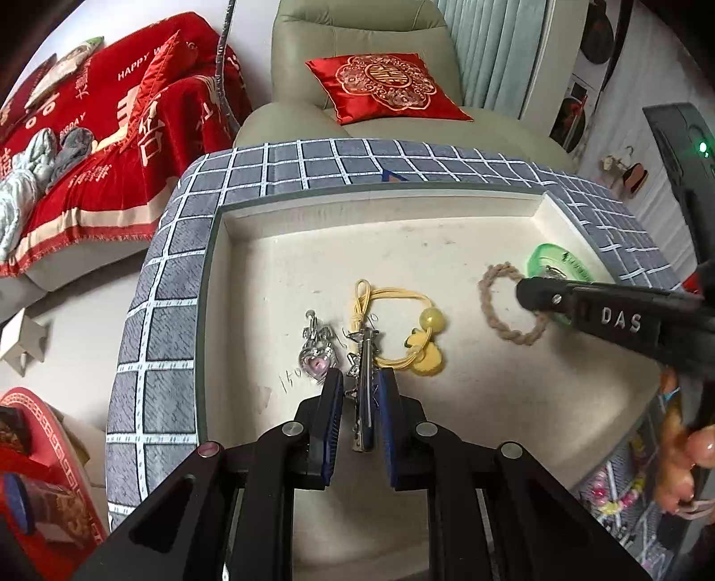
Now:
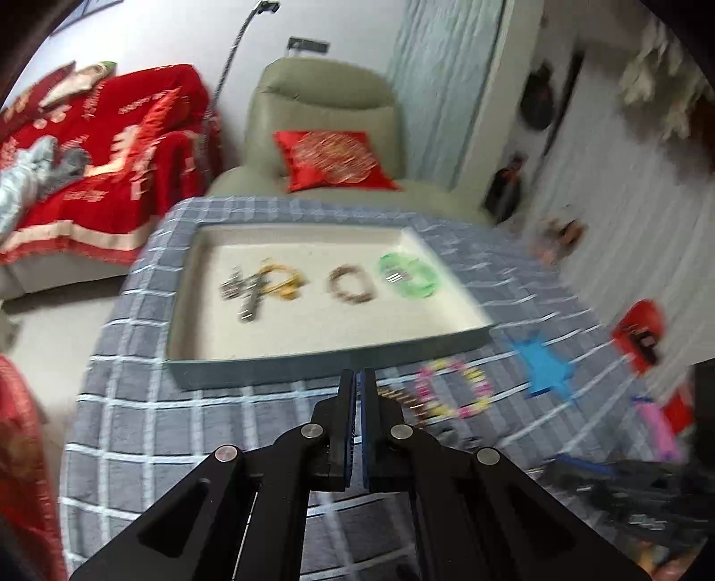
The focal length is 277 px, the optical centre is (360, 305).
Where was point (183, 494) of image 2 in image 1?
on the gripper
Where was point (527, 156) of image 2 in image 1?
[586, 89]
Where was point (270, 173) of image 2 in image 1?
[310, 105]
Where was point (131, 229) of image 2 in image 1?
[146, 200]
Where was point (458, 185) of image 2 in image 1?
[525, 115]
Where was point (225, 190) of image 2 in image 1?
[257, 133]
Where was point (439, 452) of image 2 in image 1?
on the gripper
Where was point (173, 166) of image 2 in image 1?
[184, 116]
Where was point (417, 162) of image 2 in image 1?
[477, 89]
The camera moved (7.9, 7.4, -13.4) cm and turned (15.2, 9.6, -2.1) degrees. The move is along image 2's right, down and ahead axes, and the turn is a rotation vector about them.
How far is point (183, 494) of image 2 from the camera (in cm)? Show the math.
Same point in image 1: it moves with the camera, so can't triangulate
Depth by eye ≈ 4.6 cm
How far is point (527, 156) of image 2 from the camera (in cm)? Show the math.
Same point in image 1: (586, 89)
Lens distortion: too large to triangulate
Depth by eye ≈ 162.8 cm
